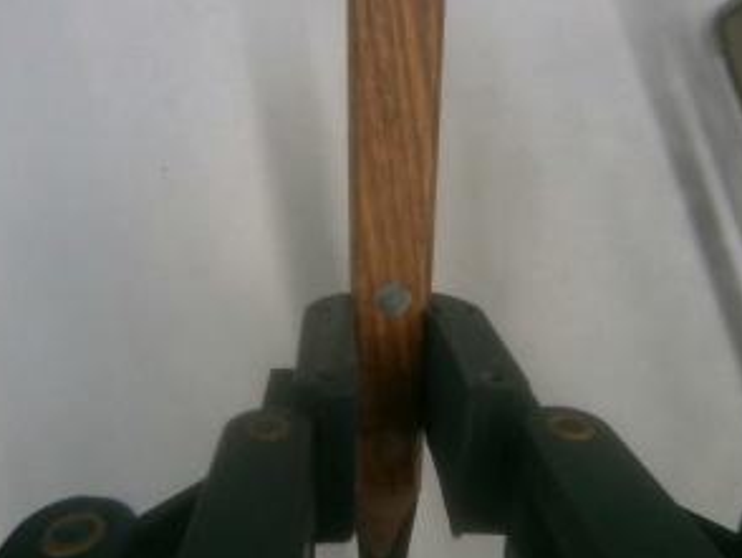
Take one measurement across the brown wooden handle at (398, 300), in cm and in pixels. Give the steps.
Physical size ≈ 1.2 cm
Opposite edges: (354, 300), (427, 300)
Size in pixels = 427 - 354 = 73 px
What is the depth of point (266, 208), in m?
0.149
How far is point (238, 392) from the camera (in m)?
0.143
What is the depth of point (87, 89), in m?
0.152
